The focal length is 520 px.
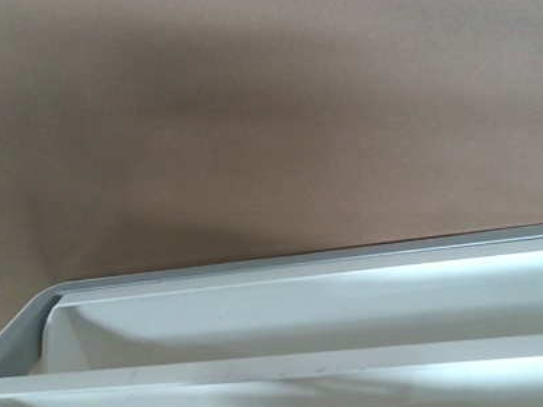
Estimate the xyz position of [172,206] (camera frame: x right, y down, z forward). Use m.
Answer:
(-0.049, 0.001, 0.253)

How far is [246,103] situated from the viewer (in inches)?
9.03

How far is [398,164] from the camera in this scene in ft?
0.768

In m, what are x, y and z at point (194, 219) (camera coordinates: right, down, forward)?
(-0.039, 0.008, 0.255)

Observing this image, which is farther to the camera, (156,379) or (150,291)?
(150,291)

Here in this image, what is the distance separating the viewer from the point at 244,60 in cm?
22.2

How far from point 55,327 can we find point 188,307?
0.229ft

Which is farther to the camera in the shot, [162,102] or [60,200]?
[60,200]

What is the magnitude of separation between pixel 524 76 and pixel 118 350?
22.4 cm

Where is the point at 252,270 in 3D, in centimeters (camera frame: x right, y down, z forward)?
(-0.9, 3.3, 25.2)

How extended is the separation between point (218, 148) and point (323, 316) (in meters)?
0.092

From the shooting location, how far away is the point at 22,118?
24.2cm

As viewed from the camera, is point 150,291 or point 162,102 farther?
point 150,291

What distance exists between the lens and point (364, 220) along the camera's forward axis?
0.247 meters

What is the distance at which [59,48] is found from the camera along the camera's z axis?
0.227 metres

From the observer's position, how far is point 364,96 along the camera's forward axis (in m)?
0.224

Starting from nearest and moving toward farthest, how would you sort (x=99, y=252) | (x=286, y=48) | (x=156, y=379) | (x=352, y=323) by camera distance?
(x=156, y=379) → (x=286, y=48) → (x=352, y=323) → (x=99, y=252)

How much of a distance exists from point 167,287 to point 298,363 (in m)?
0.098

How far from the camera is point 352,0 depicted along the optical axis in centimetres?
21.0

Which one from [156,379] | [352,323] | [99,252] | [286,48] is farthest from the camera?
[99,252]

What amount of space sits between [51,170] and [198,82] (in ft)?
0.290

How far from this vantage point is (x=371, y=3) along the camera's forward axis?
0.209 meters

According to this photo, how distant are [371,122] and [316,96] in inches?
1.02
